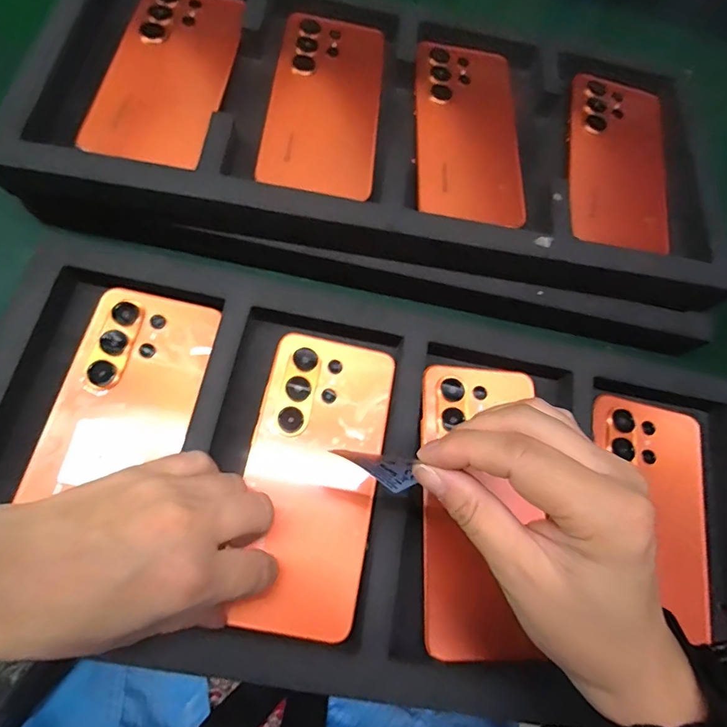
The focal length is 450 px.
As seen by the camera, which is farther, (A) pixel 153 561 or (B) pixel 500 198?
(B) pixel 500 198

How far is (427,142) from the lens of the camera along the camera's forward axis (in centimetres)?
32.7

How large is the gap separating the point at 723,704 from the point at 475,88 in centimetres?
38.8

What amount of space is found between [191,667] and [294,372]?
0.167 m

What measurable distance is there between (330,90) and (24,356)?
0.892 ft

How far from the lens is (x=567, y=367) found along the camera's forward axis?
30.5cm

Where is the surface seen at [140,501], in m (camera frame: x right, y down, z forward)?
(-0.095, 0.059, 0.193)

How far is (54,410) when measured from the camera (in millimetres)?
263

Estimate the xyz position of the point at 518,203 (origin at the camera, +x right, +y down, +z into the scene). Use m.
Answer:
(0.109, -0.113, 0.320)

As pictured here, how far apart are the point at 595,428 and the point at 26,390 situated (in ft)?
1.178

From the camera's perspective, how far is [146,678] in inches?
13.73

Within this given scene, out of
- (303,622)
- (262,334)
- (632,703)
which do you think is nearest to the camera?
(632,703)

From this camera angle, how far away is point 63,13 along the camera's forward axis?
30.4 centimetres

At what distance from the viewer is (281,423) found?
277 millimetres

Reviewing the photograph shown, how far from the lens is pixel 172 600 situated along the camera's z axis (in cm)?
17.6

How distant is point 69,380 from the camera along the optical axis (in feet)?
0.887

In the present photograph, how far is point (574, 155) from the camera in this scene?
0.345 metres

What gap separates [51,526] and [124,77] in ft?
0.966

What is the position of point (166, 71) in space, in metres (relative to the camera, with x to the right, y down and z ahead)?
(-0.140, -0.208, 0.323)

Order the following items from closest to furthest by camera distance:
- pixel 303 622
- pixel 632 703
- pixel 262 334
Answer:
1. pixel 632 703
2. pixel 303 622
3. pixel 262 334

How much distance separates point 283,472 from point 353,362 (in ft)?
0.271

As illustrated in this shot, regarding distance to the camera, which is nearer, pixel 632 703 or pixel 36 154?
pixel 632 703

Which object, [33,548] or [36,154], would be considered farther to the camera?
[36,154]
